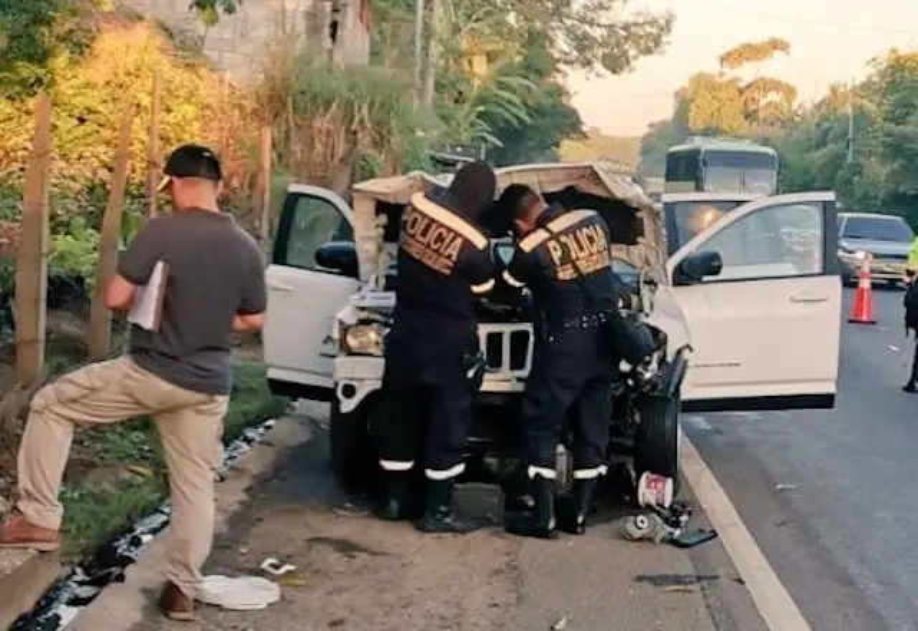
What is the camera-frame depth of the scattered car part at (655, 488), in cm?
834.4
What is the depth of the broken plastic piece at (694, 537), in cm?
799.2
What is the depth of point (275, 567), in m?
7.105
